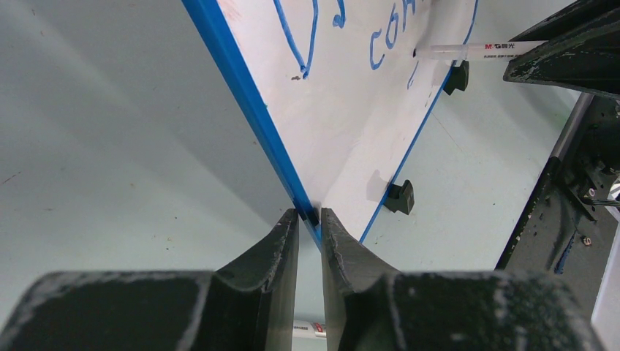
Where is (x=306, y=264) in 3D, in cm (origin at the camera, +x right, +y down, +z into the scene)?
(-0.4, 6.5, 23.0)

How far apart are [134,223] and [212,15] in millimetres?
166

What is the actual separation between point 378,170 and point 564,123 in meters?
0.342

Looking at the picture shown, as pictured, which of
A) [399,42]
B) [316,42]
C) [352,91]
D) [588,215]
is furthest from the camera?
[588,215]

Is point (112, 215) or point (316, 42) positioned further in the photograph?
point (112, 215)

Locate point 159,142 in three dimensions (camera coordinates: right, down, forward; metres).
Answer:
(-0.104, -0.023, 0.213)

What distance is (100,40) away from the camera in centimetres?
21.5

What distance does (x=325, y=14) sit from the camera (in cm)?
10.9

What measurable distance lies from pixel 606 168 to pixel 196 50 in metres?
0.483

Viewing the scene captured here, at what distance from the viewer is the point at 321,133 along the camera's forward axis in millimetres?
132

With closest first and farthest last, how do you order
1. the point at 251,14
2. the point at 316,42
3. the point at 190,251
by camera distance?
1. the point at 251,14
2. the point at 316,42
3. the point at 190,251

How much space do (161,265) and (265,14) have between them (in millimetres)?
170

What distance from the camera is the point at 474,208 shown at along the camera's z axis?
308mm

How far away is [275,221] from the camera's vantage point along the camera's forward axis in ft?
0.756

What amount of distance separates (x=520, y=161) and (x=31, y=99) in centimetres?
43.8

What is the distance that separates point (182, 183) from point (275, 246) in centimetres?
14.1

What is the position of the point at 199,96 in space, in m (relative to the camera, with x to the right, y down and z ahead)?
(-0.083, -0.059, 0.231)

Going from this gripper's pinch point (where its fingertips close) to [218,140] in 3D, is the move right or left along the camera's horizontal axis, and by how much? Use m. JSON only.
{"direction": "left", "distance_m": 0.066}

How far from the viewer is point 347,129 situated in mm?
153

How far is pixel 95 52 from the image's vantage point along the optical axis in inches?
8.34

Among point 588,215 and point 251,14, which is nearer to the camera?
point 251,14

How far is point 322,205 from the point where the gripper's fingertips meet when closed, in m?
0.010

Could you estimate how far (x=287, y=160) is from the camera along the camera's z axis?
4.66 inches

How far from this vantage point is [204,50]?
241mm

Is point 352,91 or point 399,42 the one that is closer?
point 352,91

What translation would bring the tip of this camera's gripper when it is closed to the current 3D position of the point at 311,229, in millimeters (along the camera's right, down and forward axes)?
(1, 8, 8)

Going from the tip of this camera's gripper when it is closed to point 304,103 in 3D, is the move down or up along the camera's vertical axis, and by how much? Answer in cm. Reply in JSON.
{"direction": "up", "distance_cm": 4.6}
